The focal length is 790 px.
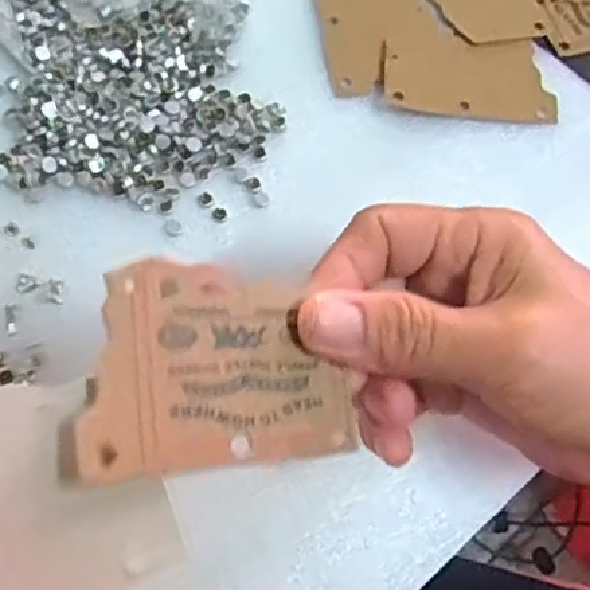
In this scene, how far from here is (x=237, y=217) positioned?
33.5cm

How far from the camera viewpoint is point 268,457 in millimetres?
212

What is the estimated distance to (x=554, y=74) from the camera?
1.190 feet

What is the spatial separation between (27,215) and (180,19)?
117 mm

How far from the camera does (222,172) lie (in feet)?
1.125

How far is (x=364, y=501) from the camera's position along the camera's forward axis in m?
0.284

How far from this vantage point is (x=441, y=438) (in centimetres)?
29.1

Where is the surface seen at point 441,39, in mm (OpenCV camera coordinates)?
(69, -121, 372)

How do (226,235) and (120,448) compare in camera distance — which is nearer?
(120,448)

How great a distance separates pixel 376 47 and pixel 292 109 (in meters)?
0.052

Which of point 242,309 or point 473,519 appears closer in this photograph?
point 242,309

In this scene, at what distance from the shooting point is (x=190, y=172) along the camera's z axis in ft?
1.124

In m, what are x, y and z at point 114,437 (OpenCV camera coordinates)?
(-0.043, 0.034, 0.192)

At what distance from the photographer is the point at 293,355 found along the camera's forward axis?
22.3 cm

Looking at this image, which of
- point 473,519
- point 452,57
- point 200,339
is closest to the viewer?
point 200,339

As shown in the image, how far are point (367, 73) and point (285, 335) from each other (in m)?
0.184

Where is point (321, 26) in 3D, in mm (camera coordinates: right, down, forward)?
(13, -128, 380)

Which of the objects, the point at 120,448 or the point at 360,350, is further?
the point at 360,350

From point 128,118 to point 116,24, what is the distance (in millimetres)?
57

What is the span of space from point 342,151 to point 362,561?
0.569 feet

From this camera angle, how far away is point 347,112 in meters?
0.356

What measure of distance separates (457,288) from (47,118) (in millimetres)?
199

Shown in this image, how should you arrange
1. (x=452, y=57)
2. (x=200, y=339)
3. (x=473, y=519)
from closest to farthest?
(x=200, y=339), (x=473, y=519), (x=452, y=57)
